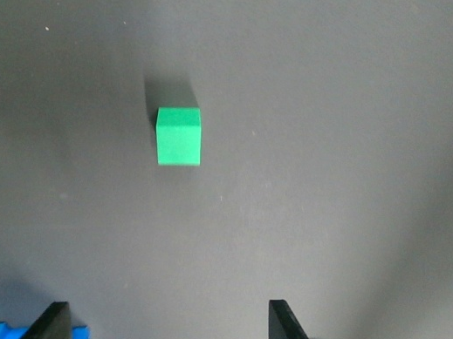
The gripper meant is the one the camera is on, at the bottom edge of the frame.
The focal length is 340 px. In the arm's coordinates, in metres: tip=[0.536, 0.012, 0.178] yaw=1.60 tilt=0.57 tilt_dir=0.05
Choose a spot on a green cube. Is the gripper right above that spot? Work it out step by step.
Green cube: pixel (178, 124)
Going straight down, the gripper lands at: (175, 163)
Error right in the image ≈ 0.004 m
Error up in the image ≈ 0.033 m
Image right, in the arm's axes = (cos(yaw), sin(yaw)) = (cos(1.60), sin(1.60)) = (-0.029, 1.000)
Image up, in the arm's axes = (-sin(yaw), cos(yaw)) = (-1.000, -0.029)
Move = error right × image right + error up × image up = 0.004 × (-0.029, 1.000) + 0.033 × (-1.000, -0.029) = (-0.033, 0.003) m
Target = tip + move = (0.536, 0.012) + (-0.033, 0.003) = (0.503, 0.015) m
Length of the move = √((-0.033)² + 0.003²) = 0.033 m
Lined up (within 0.02 m)? 0.033 ≥ 0.02, so no
